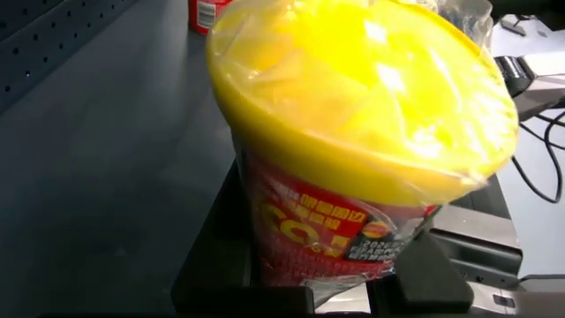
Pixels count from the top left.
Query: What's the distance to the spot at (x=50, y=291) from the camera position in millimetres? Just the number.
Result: 191
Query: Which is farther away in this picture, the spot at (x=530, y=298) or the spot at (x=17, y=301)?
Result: spot at (x=530, y=298)
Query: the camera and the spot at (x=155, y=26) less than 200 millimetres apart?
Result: no
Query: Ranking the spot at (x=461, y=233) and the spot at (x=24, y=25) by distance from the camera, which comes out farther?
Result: spot at (x=461, y=233)
